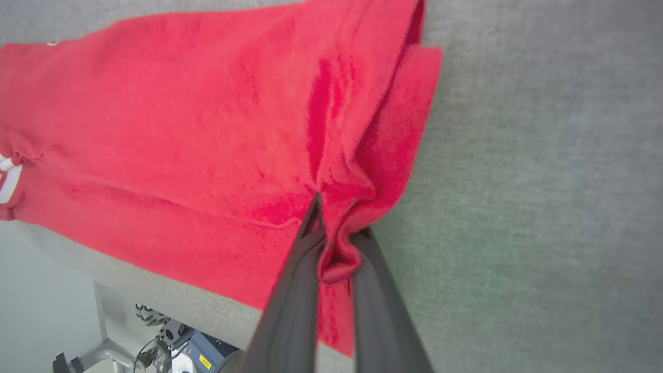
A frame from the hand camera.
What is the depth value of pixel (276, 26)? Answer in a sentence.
The depth is 108 mm.
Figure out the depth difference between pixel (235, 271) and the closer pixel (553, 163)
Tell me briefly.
62 mm, approximately.
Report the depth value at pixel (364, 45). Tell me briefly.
Depth: 91 mm.
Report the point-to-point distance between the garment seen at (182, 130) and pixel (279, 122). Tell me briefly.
Somewhere around 63 mm.
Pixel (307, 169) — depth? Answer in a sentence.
It's 112 mm away.
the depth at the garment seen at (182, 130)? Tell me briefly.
Approximately 139 mm.
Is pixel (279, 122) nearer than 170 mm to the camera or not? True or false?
True.
